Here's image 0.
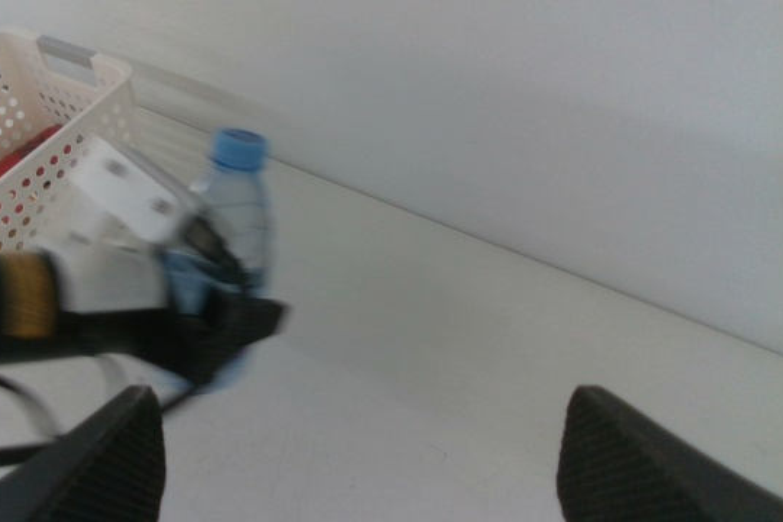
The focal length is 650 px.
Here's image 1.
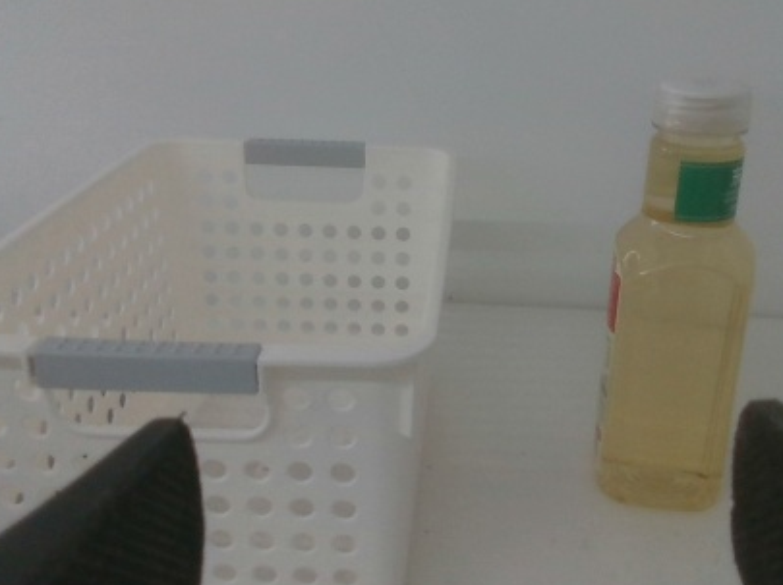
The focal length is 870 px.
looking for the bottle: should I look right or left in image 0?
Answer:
Left
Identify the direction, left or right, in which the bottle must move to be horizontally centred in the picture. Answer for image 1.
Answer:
Left
